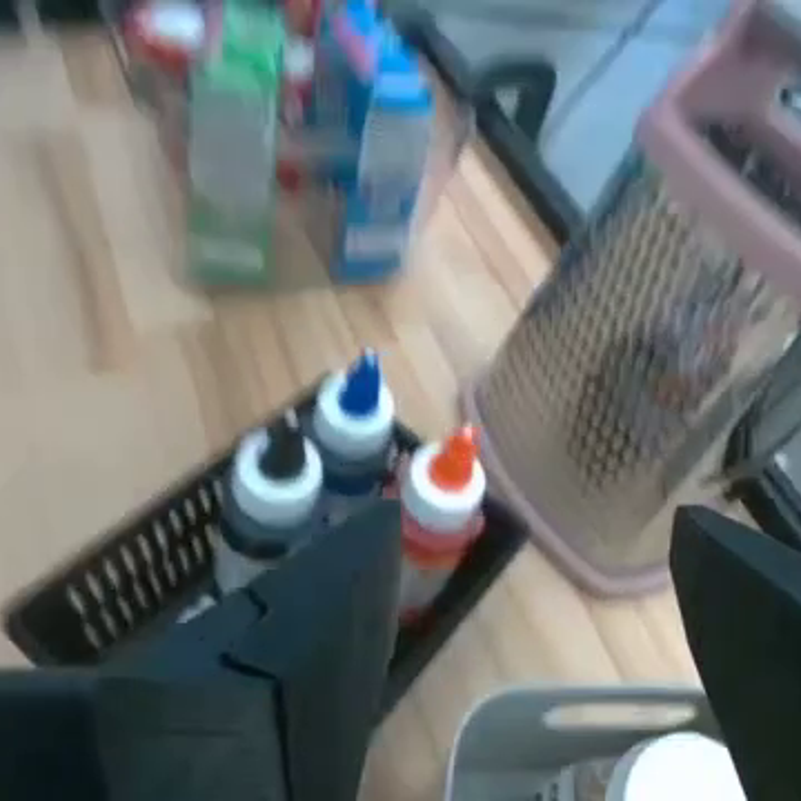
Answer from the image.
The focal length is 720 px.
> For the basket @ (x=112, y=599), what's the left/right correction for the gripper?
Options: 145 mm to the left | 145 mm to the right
145 mm to the left
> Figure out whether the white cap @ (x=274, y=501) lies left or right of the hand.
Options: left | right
left
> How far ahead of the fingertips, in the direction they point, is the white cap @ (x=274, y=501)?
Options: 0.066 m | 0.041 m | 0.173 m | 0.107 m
0.107 m
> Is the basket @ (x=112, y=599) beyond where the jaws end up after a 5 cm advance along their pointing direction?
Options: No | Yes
Yes
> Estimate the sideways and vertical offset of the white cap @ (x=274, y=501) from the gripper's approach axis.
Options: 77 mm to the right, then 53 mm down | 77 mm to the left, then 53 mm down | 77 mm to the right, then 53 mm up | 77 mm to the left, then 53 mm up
77 mm to the left, then 53 mm down
